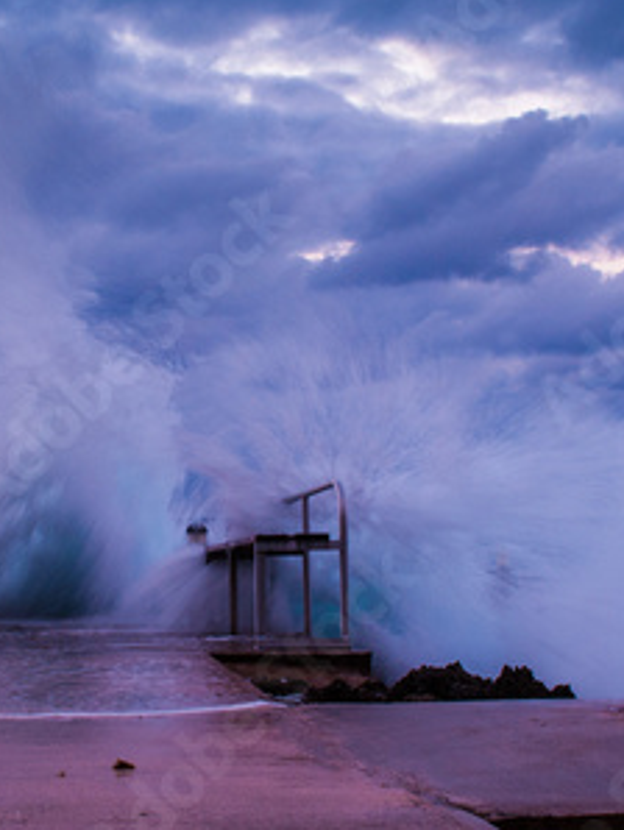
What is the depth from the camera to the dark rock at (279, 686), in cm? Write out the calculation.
Edges: (253, 685), (308, 686)
True span parallel to the image plane ~ 35.1 cm
Apparent span = sqrt((308 - 253)**2 + (686 - 685)**2) = 55 px
Focal length ~ 1230 px
Depth = focal length * true span / apparent span = 1230 * 35.1 / 55 = 785.0 cm
